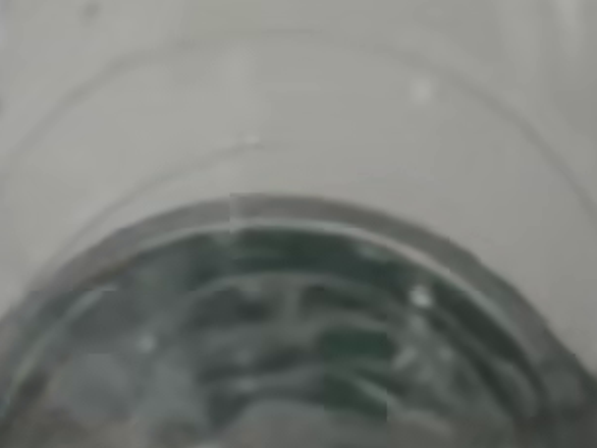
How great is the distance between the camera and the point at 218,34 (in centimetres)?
30.4

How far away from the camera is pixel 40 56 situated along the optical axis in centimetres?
28.2

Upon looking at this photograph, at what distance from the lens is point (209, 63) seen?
0.956ft

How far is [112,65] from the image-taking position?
11.16 inches

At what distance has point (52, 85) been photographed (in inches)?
10.70

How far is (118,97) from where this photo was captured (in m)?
0.272
